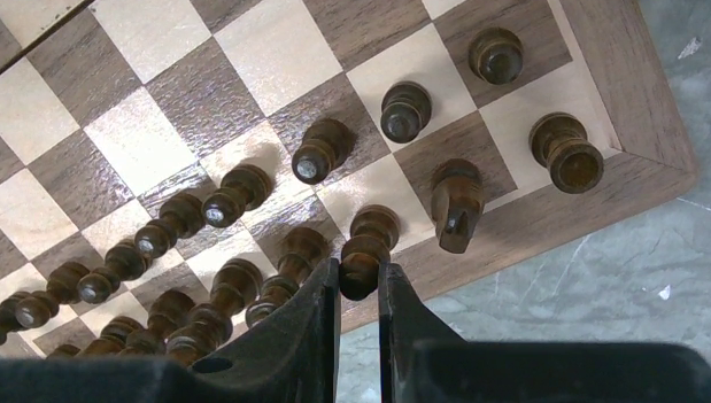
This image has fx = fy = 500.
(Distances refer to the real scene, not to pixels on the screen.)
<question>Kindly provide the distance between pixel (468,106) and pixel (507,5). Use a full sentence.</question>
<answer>A straight line from pixel (468,106) to pixel (507,5) would be 1.2 inches long.</answer>
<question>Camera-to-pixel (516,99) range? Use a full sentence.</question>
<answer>Pixel (516,99) appears at a camera distance of 5.9 inches.</answer>
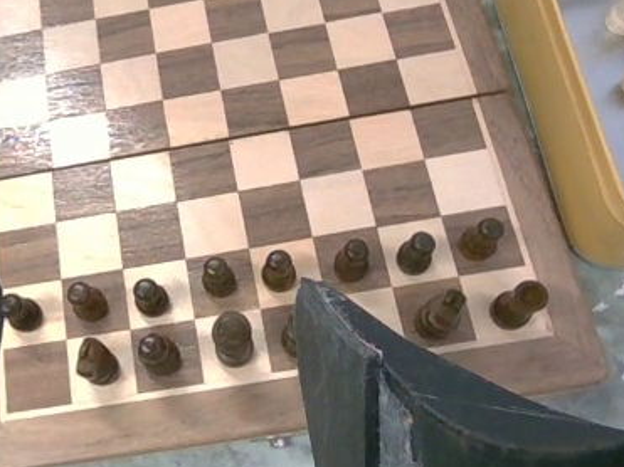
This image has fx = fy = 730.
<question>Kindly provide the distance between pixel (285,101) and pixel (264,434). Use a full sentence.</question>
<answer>A straight line from pixel (285,101) to pixel (264,434) would be 6.5 inches long.</answer>
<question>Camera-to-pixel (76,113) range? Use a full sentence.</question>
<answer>Pixel (76,113) appears at a camera distance of 14.5 inches.</answer>
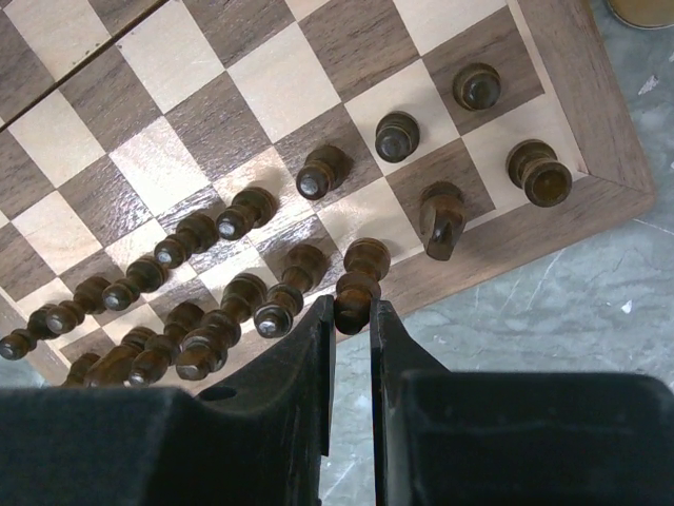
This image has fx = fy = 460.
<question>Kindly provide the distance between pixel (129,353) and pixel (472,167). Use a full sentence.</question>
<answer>A straight line from pixel (129,353) to pixel (472,167) would be 6.4 inches long.</answer>
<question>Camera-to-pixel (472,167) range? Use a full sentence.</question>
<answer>Pixel (472,167) appears at a camera distance of 6.3 inches.</answer>
